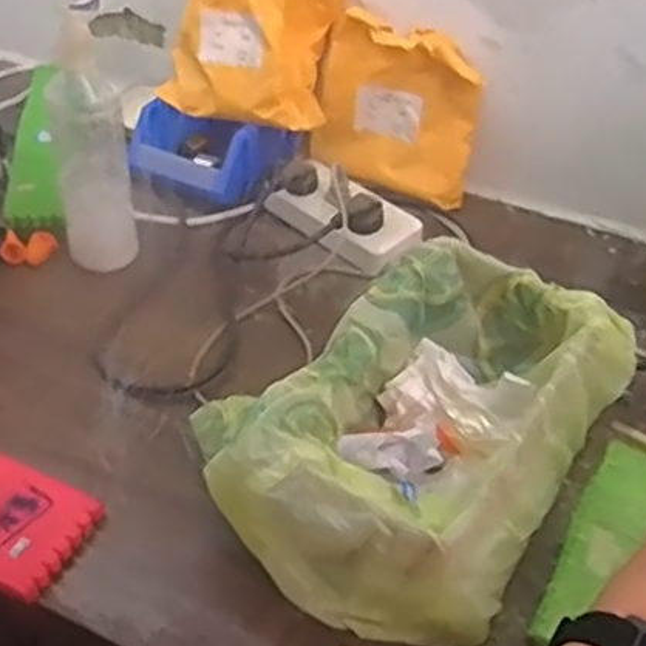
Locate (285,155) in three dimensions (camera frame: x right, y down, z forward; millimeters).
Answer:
(-41, -180, 968)

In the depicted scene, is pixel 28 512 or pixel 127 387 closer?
pixel 28 512

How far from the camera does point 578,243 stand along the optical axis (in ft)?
2.850

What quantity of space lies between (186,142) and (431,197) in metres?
0.264

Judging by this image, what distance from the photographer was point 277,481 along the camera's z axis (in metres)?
0.537

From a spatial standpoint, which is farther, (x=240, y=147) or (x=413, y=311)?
(x=240, y=147)

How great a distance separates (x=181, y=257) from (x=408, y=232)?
0.212 metres

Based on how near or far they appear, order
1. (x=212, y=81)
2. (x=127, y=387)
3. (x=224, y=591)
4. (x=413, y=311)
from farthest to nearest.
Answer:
(x=212, y=81) → (x=127, y=387) → (x=413, y=311) → (x=224, y=591)

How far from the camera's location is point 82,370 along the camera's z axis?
2.415 ft

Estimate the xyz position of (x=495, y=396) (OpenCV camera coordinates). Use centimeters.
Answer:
(11.9, 5.1, 62.9)

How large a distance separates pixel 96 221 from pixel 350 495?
40.2cm

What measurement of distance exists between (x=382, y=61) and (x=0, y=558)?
0.554m

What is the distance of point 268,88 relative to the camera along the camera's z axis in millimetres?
865

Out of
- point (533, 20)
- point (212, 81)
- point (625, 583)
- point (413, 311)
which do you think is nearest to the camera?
point (625, 583)

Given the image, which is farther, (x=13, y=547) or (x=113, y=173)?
(x=113, y=173)

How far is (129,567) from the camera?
1.978ft

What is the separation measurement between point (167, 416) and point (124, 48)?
20.32 inches

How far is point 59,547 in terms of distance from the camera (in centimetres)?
59.9

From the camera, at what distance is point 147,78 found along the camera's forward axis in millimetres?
1028

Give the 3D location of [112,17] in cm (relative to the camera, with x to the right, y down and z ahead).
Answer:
(-24.2, -34.9, 102.8)

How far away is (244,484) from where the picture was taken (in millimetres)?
541

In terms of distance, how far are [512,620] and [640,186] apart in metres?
0.468

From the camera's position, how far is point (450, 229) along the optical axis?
886mm
